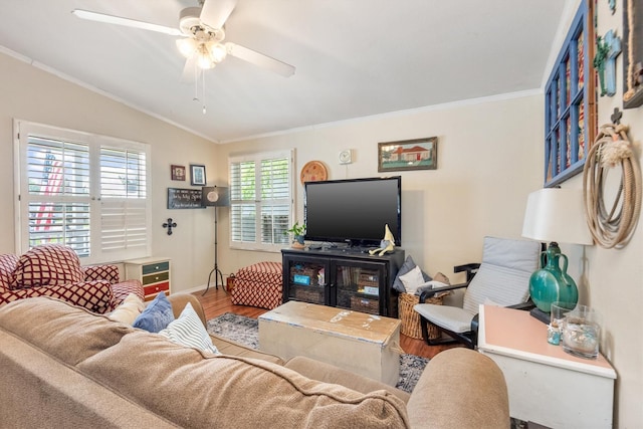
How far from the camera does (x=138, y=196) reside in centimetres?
381

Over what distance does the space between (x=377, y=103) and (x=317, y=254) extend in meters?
1.82

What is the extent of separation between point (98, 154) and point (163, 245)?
138 cm

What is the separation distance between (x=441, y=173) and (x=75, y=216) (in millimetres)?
4130

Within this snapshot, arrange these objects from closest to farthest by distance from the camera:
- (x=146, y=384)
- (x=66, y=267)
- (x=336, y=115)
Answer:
(x=146, y=384)
(x=66, y=267)
(x=336, y=115)

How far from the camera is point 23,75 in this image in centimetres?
294

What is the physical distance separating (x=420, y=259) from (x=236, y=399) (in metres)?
3.07

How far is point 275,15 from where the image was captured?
207 centimetres

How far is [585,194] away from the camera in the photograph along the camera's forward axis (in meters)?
1.25

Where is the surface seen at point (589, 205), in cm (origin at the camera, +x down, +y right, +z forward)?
(-4, 112, 121)

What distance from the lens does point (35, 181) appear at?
119 inches

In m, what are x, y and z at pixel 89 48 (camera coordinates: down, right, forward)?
(-1.53, -2.13, 2.68)

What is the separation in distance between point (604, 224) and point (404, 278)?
6.47ft

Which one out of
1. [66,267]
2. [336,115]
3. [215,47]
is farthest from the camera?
[336,115]

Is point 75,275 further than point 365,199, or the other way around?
point 365,199

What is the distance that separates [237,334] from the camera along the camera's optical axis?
117 inches

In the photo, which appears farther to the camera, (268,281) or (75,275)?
(268,281)

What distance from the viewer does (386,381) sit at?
1.84 metres

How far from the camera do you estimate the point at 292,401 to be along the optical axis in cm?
54

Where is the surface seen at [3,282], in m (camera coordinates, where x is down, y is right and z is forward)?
(0.46, -2.14, 1.96)

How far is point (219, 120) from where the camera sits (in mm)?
3992

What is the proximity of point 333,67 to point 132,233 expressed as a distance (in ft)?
10.5

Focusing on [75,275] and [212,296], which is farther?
[212,296]
